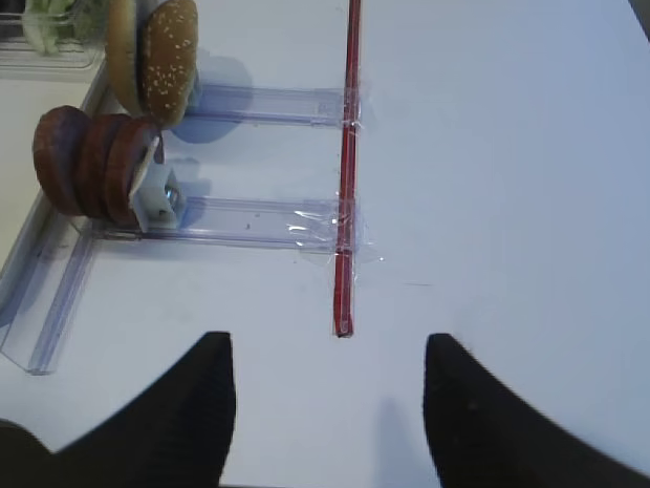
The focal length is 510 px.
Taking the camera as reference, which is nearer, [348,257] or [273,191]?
[348,257]

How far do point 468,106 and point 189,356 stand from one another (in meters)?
0.365

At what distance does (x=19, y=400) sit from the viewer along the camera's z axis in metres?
0.278

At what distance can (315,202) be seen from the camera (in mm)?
355

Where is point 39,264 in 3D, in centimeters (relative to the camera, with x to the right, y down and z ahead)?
(-17.7, 1.3, 32.3)

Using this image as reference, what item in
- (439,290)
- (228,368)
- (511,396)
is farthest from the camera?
(439,290)

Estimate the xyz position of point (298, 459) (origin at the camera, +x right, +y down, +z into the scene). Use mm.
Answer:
(-13, 109, 264)

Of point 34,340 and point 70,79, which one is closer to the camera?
point 34,340

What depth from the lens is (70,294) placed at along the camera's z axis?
1.026ft

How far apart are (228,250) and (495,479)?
27.3 centimetres

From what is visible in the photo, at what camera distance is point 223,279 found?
32.0 cm

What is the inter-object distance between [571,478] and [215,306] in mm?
263

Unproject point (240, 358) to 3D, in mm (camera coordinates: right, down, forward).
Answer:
(-48, 65, 292)

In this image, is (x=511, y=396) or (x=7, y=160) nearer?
(x=511, y=396)

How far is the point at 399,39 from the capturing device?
459 mm

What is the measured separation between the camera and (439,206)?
0.355 meters

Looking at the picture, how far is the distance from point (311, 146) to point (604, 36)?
30.3 centimetres

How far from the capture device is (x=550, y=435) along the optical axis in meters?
0.077

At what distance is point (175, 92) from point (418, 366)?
0.229m

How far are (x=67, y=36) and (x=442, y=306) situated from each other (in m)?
0.373

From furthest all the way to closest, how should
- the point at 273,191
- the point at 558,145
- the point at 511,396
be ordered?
the point at 558,145
the point at 273,191
the point at 511,396

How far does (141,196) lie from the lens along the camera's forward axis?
0.997 feet

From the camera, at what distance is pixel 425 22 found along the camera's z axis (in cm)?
47.3
